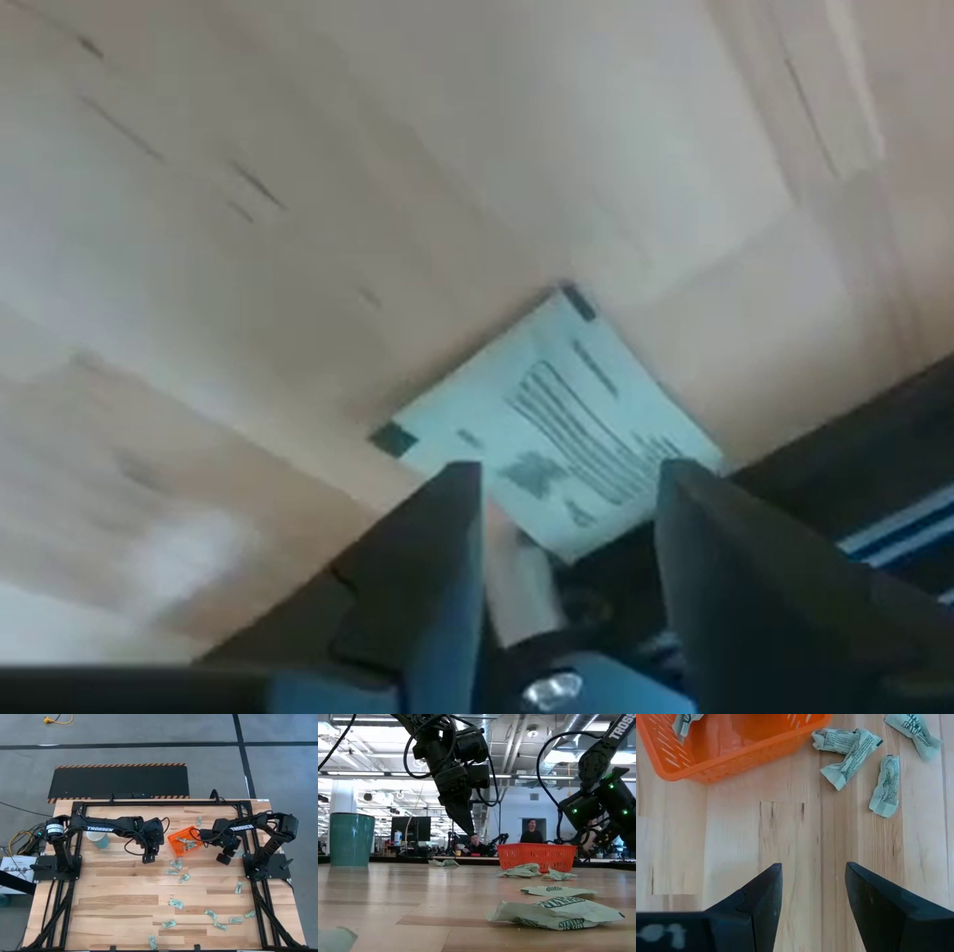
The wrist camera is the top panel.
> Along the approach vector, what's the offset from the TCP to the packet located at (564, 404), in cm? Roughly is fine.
2 cm
